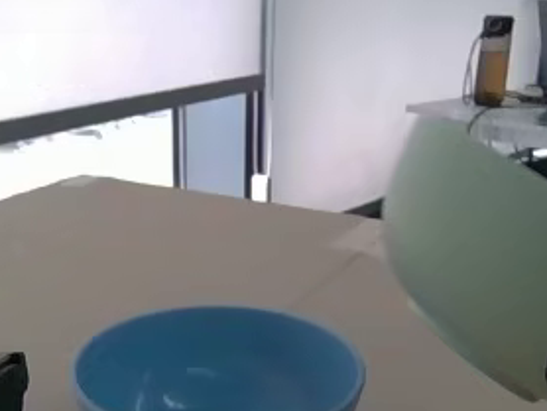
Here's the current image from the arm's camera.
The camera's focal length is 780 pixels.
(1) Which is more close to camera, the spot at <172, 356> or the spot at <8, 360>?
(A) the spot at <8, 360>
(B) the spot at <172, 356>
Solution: A
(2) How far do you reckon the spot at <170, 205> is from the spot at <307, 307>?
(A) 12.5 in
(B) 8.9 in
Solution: A
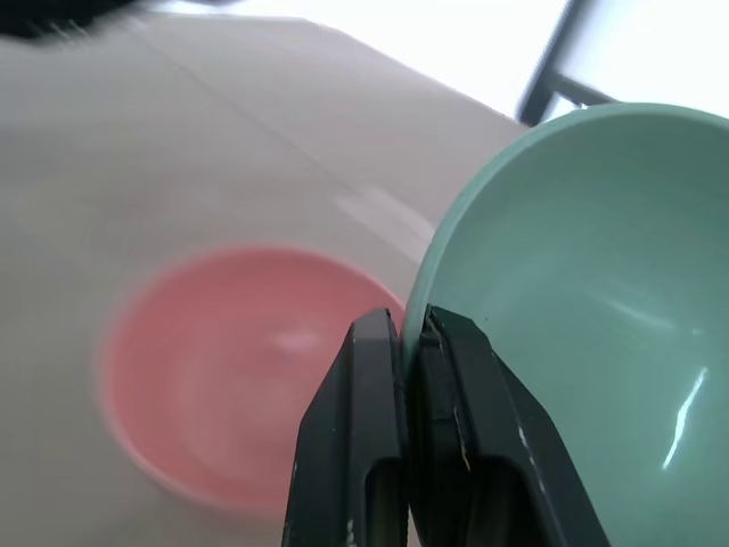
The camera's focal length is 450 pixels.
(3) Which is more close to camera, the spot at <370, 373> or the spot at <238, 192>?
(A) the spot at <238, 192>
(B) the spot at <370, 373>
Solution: B
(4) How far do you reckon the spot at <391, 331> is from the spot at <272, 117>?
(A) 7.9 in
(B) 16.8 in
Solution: B
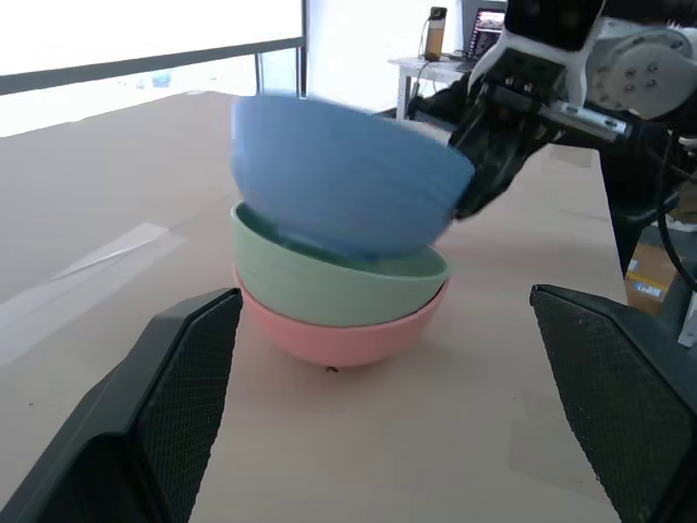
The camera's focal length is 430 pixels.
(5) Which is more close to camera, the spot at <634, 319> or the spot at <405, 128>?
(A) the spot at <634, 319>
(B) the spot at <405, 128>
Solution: A
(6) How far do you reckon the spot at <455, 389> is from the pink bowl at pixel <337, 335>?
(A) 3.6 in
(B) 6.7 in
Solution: A
